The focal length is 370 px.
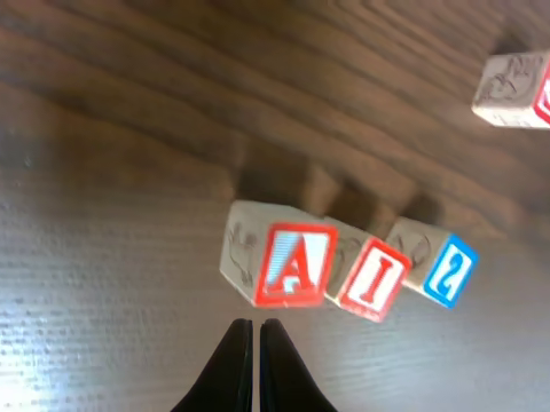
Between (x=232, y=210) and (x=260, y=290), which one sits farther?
(x=232, y=210)

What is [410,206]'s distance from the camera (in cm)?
20.0

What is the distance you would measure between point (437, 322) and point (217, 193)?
178 millimetres

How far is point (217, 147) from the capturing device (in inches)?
5.36

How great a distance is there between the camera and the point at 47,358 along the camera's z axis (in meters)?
0.122

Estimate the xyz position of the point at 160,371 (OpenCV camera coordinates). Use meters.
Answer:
(-0.046, 0.067, 0.147)

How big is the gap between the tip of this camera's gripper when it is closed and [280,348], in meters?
0.022

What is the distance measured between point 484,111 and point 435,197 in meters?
0.051

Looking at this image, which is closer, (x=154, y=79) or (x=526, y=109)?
(x=154, y=79)

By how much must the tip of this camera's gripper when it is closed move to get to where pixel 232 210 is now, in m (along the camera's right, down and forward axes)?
(-0.011, -0.032, 0.050)

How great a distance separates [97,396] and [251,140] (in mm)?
113

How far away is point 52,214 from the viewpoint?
0.113 meters

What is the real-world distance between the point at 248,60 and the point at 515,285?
264mm

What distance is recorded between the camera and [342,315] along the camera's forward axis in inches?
7.63

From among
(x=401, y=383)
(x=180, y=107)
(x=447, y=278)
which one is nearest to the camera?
(x=180, y=107)

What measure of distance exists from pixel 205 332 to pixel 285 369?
95 millimetres

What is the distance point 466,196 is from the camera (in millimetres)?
224

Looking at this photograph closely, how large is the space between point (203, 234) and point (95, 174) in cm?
4.4

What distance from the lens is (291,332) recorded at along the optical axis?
17.9 centimetres

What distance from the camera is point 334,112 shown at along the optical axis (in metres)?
0.159

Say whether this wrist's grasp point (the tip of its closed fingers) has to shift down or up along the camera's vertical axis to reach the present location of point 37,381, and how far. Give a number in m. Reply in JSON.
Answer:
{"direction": "down", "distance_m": 0.027}

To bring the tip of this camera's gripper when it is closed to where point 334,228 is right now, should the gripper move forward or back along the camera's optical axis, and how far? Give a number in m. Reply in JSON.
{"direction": "forward", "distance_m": 0.038}

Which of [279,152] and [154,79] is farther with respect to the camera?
[279,152]

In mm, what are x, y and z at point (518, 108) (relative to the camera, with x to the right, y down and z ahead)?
(117, -47, 185)

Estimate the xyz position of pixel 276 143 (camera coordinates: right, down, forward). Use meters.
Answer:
(0.000, -0.025, 0.149)

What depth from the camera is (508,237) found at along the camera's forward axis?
10.21 inches

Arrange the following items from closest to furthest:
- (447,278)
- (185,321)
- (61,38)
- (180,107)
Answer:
(61,38) < (180,107) < (185,321) < (447,278)
